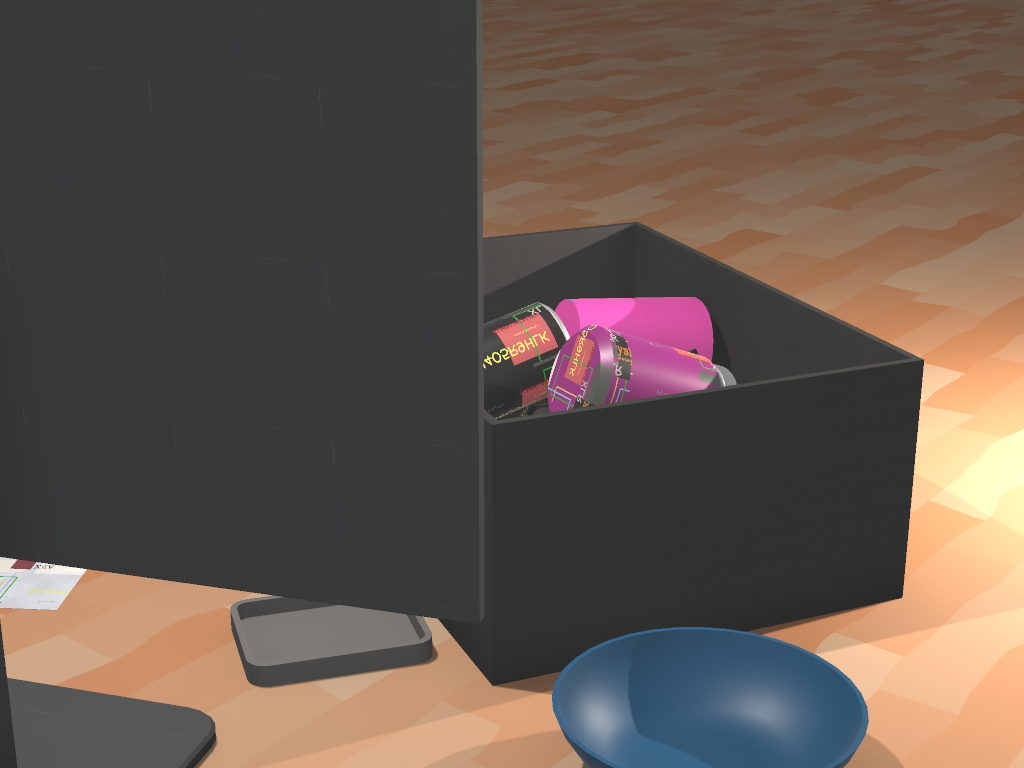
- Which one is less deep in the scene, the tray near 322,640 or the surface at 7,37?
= surface at 7,37
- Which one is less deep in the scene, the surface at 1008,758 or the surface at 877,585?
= surface at 1008,758
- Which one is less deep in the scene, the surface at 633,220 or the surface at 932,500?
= surface at 932,500
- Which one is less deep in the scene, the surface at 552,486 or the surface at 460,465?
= surface at 460,465
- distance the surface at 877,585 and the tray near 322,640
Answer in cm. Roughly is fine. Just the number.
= 37
